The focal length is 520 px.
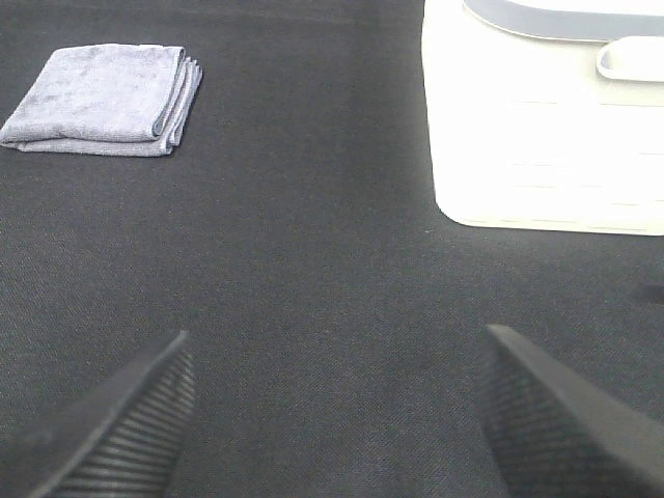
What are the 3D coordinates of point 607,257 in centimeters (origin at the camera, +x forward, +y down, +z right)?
(44.4, 2.3, 23.3)

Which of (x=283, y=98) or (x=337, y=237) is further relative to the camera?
(x=283, y=98)

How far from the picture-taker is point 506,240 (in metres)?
0.455

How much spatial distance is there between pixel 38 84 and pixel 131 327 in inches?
12.65

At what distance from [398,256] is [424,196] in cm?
7.6

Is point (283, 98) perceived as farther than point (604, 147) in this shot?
Yes

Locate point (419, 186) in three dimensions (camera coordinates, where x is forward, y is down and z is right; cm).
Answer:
(49.6, -4.3, 8.3)

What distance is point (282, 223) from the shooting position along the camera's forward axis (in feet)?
1.524

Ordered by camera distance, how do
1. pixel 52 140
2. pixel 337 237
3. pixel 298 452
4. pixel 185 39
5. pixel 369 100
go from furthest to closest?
pixel 185 39, pixel 369 100, pixel 52 140, pixel 337 237, pixel 298 452

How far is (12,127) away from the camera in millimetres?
511

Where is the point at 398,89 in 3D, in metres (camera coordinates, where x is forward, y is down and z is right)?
(0.591, -0.161, 0.076)

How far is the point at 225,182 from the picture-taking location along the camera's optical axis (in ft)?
1.628

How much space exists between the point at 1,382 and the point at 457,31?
393mm

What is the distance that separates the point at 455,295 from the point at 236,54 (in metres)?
0.404

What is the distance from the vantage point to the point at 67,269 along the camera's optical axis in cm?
43.1

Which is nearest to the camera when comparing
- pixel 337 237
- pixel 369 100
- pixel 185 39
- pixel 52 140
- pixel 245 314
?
pixel 245 314

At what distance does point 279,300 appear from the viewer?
0.414m

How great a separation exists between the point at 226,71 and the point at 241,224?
23.8cm

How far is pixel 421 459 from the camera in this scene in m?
0.339

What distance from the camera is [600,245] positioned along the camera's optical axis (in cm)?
45.2

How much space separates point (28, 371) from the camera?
1.230 ft

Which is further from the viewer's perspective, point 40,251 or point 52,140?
point 52,140

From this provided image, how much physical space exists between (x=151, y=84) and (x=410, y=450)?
0.442 m
